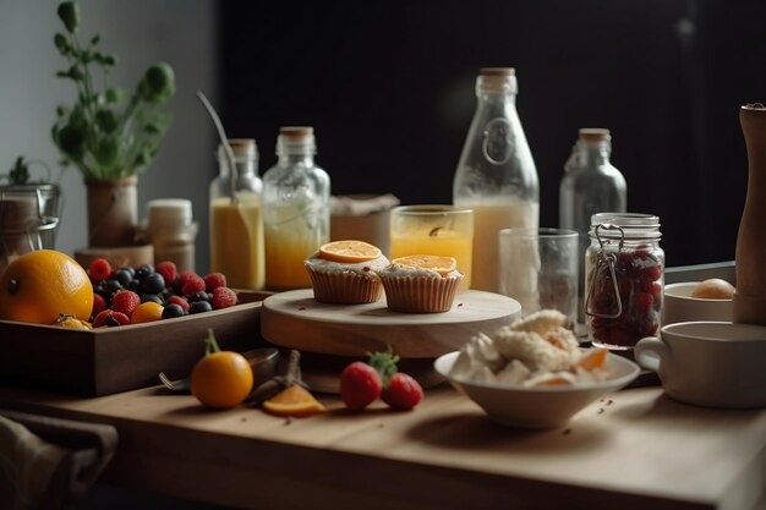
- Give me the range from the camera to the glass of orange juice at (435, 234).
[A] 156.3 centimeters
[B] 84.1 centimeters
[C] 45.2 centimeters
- A
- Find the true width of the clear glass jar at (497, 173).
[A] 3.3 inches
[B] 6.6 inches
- A
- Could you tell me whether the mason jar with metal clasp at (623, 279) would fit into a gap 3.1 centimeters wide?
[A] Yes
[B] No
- B
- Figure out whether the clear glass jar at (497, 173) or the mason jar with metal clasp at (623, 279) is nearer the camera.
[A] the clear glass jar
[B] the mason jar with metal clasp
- B
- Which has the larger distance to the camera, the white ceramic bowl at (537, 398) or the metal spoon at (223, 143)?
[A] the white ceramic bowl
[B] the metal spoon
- B
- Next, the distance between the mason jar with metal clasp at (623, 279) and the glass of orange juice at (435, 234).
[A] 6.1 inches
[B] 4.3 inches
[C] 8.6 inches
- C
